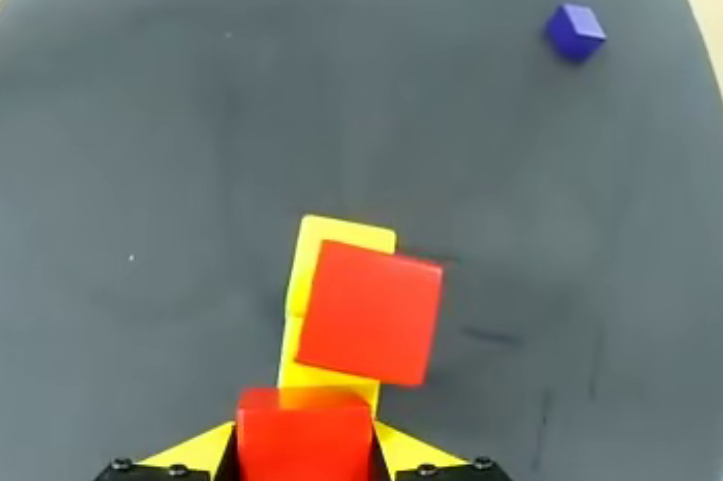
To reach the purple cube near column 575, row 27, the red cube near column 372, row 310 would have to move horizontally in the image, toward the right.
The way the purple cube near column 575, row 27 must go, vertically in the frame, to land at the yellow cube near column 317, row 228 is down.
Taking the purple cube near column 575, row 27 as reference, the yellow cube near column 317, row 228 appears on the left side in the photo.
